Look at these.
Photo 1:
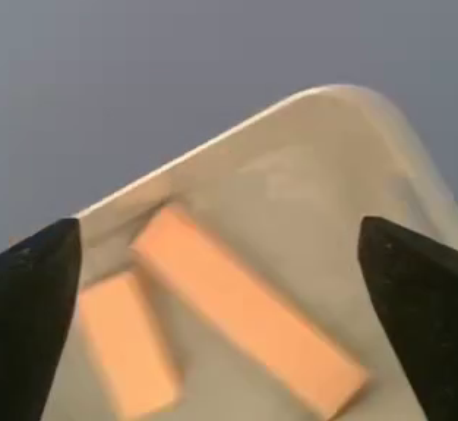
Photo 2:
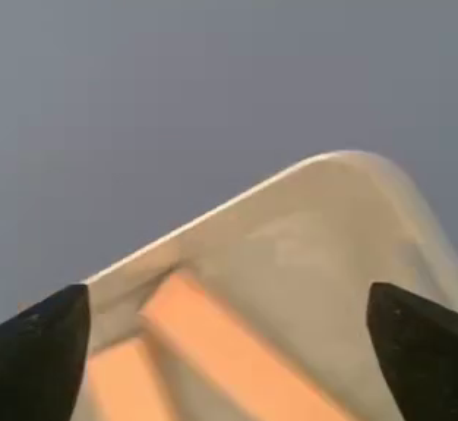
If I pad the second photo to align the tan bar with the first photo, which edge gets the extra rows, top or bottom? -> Bottom.
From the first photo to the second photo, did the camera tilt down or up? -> Up.
